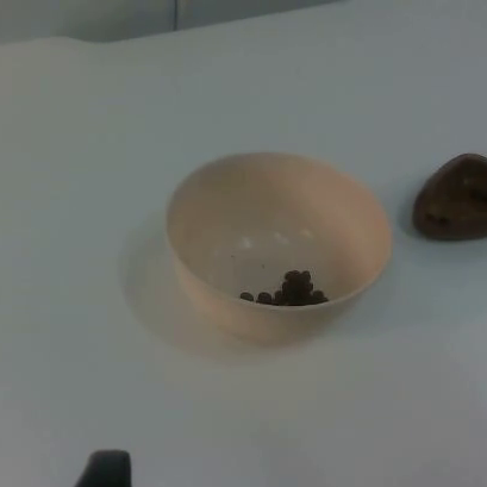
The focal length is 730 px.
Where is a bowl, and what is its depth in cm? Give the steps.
Pixel: (255, 217)
Edges: (186, 293), (361, 184)
Apparent size = √((361 - 186)² + (293 - 184)²) = 206 px
Physical size ≈ 14.3 cm
Distance from the camera = focal length · physical size / apparent size = 730 · 14.3 / 206 = 50.7 cm
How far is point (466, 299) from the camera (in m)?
0.524
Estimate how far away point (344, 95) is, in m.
0.685
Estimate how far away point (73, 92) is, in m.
0.683
